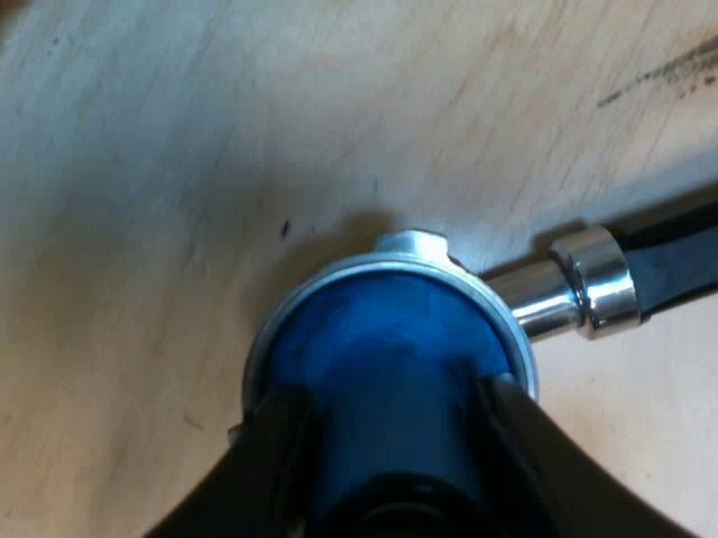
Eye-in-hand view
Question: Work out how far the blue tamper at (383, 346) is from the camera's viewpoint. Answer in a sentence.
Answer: The distance between the lens and the blue tamper at (383, 346) is 4.6 inches.

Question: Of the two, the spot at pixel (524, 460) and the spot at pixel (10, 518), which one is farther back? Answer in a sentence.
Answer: Of the spot at pixel (524, 460) and the spot at pixel (10, 518), the camera is farther from the spot at pixel (10, 518).

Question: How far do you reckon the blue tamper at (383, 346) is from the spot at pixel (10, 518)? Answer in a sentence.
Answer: The actual distance between the blue tamper at (383, 346) and the spot at pixel (10, 518) is close to 4.5 inches.

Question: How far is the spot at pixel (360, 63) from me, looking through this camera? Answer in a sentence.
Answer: From where the picture was taken, the spot at pixel (360, 63) is about 6.5 inches away.

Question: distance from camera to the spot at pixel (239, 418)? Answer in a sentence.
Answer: In camera coordinates, the spot at pixel (239, 418) has a depth of 6.7 inches.

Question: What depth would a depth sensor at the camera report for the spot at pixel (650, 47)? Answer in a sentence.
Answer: Relative to the camera, the spot at pixel (650, 47) sits at a depth of 6.8 inches.

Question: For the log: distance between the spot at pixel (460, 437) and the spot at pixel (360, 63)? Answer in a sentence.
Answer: As the crow flies, the spot at pixel (460, 437) to the spot at pixel (360, 63) is 4.1 inches.

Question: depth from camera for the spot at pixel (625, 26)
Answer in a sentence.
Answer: Measured from the camera, the spot at pixel (625, 26) is 6.7 inches away.

